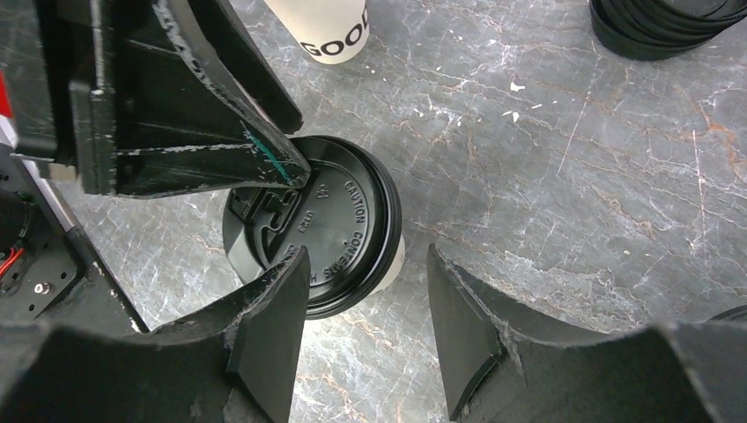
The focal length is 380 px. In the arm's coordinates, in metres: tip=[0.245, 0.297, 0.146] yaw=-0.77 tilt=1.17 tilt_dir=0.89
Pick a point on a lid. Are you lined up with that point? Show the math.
Lid: at (330, 216)
Spot straight below the gripper: (378, 262)
Offset right in the image ≈ -0.022 m
Offset up in the image ≈ 0.022 m
Image right, in the arm's axes = (cos(yaw), sin(yaw)) = (cos(-0.77), sin(-0.77)) = (0.718, -0.696)
Image up, in the arm's axes = (-sin(yaw), cos(yaw)) = (0.696, 0.718)
Move = offset right × image right + offset up × image up = -0.022 × (0.718, -0.696) + 0.022 × (0.696, 0.718) = (0.000, 0.031) m
New position = tip + move = (0.245, 0.297) + (0.000, 0.031) = (0.245, 0.328) m
Length of the move = √(0.000² + 0.031²) = 0.031 m
Lined up (within 0.02 m)? 0.031 ≥ 0.02, so no
